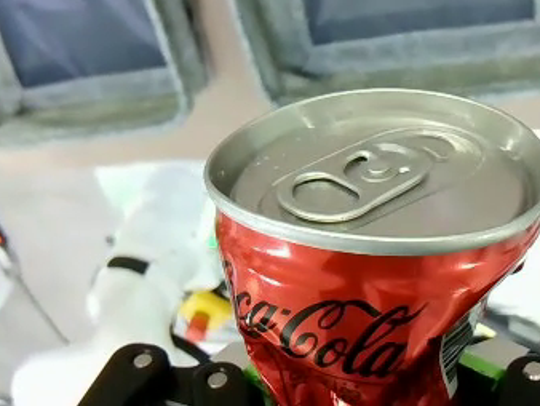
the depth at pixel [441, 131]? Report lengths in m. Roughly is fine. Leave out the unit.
0.14

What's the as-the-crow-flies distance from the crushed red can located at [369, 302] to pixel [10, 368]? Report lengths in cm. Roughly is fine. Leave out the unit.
374

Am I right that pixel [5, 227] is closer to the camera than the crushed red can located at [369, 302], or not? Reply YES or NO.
NO

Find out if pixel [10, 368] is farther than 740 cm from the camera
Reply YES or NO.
NO

